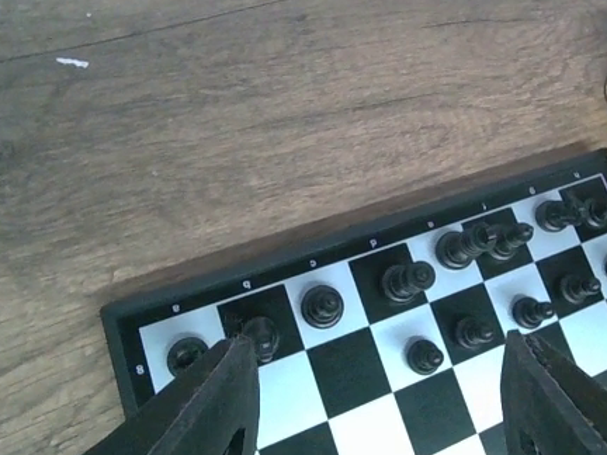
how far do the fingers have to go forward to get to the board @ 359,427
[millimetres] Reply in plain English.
Approx. 101 mm.
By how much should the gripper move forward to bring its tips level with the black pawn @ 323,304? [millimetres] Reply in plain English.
I'd say 128 mm.
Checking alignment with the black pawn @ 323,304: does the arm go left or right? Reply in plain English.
It's left for the black pawn @ 323,304.
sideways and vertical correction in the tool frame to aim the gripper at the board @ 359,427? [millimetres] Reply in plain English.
Move the gripper 9 mm left and 135 mm down.
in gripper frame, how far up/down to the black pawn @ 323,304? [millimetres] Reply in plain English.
Go 88 mm down.
